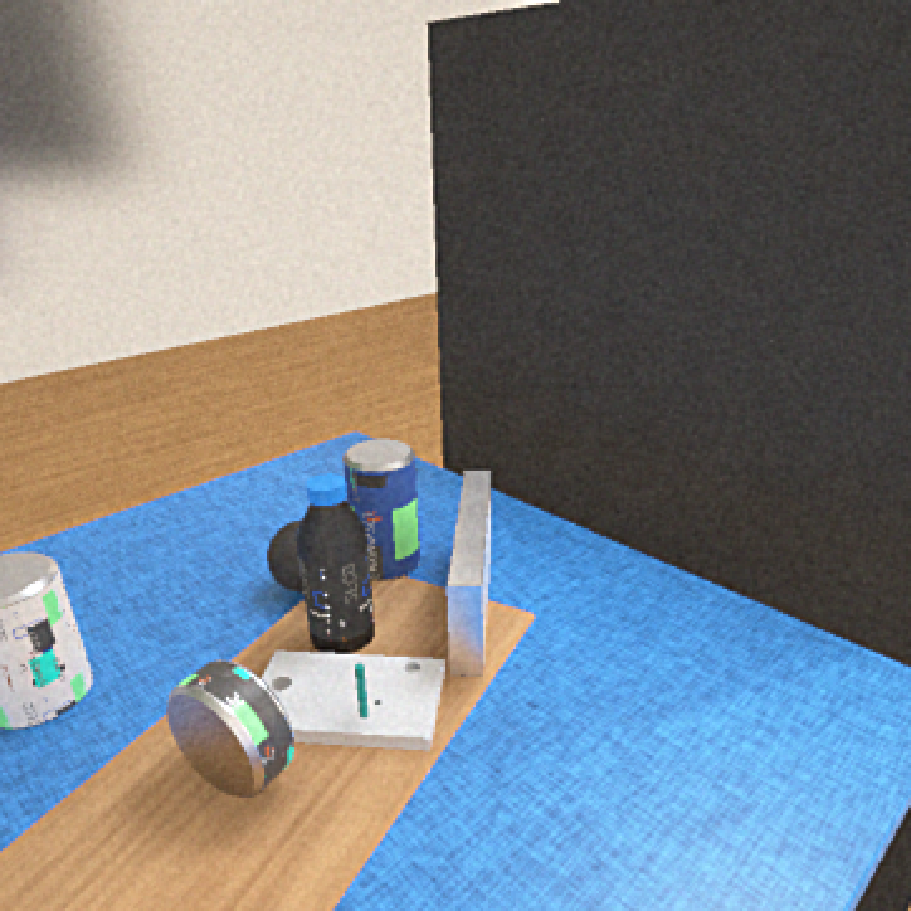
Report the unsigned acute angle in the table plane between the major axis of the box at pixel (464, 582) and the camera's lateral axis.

Around 86 degrees.

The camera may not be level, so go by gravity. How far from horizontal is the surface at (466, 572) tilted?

Around 1 degree.

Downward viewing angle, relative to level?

Around 24 degrees.

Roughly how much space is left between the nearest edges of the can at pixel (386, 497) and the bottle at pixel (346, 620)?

Around 2.0 inches.

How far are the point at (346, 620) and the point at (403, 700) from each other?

Around 3.4 inches.

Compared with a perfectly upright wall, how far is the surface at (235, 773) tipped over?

Around 0 degrees.

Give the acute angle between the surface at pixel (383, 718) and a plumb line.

Around 89 degrees.

